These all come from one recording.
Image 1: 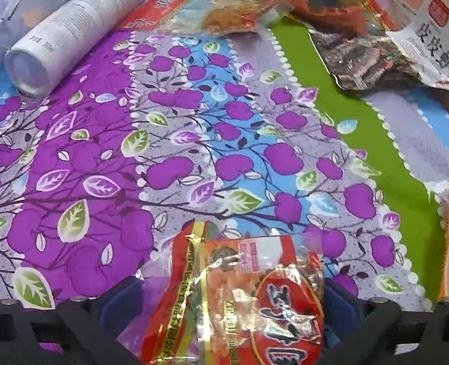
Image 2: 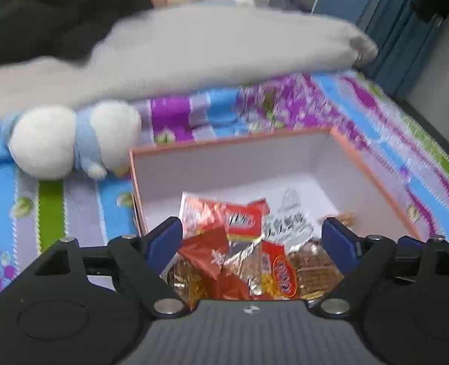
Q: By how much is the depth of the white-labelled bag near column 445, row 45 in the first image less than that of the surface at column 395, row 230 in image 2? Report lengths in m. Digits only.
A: 0.132
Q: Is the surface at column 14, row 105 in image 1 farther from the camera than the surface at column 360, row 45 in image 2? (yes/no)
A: No.
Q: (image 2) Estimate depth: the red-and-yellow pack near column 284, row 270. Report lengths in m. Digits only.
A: 0.342
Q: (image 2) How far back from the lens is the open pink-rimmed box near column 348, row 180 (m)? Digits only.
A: 0.448
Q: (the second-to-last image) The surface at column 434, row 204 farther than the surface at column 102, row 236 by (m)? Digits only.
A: 0.026
